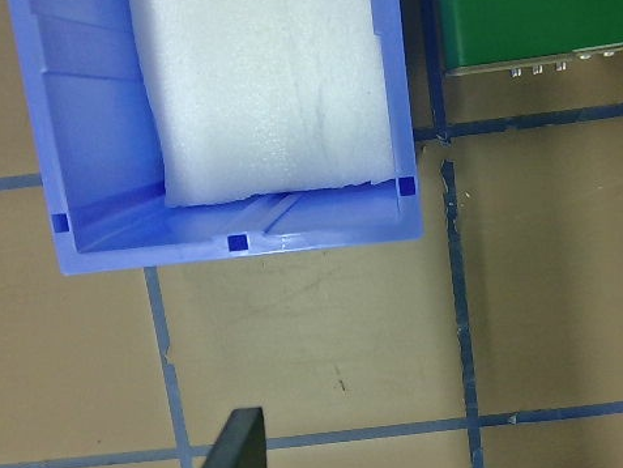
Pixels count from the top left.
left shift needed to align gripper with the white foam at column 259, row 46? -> Yes.
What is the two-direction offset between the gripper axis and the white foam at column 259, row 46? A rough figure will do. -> Left: 11 centimeters, up: 13 centimeters.
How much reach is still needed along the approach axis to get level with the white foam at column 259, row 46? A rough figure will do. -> Approximately 25 centimeters.
